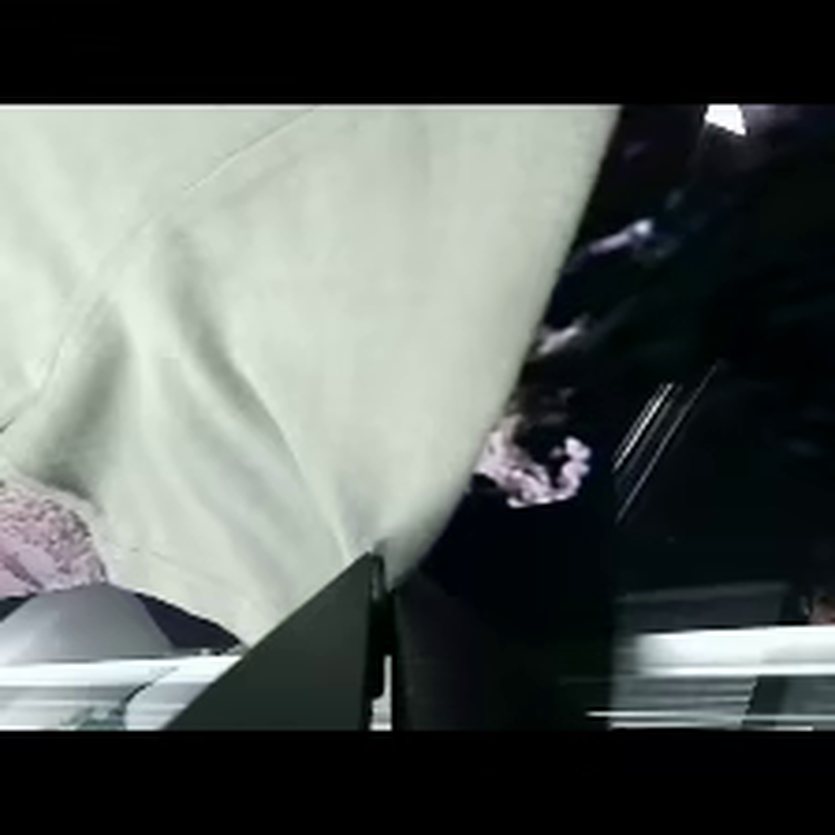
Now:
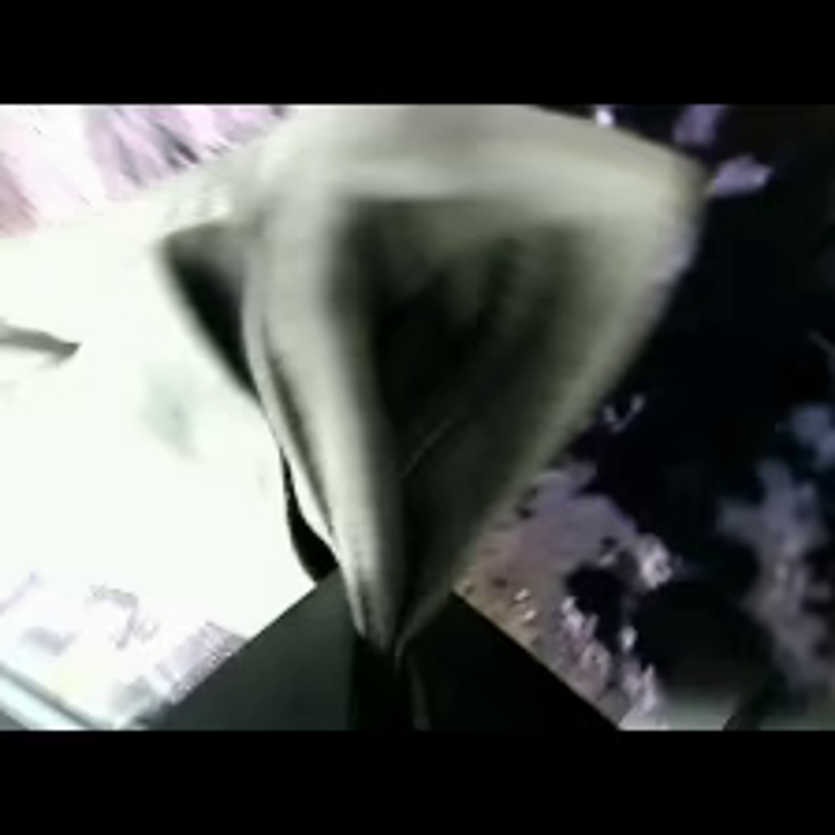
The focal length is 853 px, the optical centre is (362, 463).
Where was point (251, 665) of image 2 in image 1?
on the gripper
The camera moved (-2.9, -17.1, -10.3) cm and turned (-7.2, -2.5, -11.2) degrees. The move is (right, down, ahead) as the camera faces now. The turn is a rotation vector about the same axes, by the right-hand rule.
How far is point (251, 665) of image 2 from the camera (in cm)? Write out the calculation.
In image 1: it moves with the camera, so can't triangulate
Estimated depth ≈ 13.7 cm
